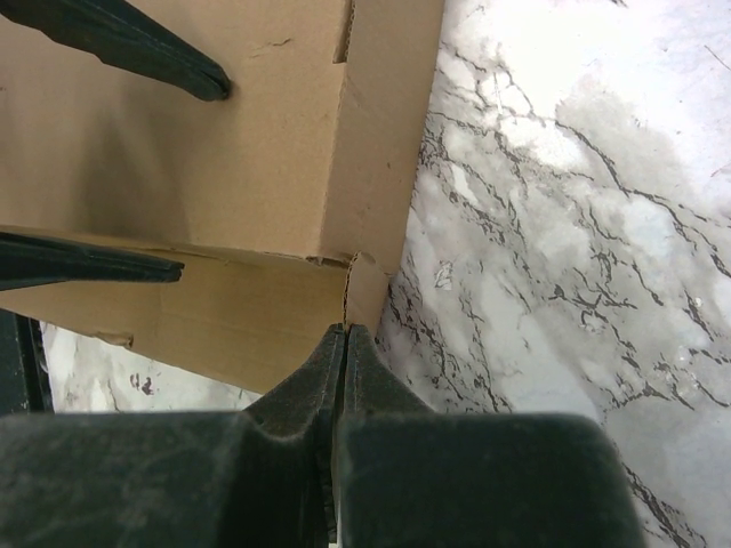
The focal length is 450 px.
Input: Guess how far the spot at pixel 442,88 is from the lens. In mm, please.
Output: 186
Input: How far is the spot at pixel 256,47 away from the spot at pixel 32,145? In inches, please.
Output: 5.5
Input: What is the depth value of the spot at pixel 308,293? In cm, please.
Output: 18.7
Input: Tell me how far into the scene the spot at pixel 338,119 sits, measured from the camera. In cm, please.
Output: 13.6
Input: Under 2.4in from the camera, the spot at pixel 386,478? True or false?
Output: true
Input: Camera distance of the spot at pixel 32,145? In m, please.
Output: 0.214
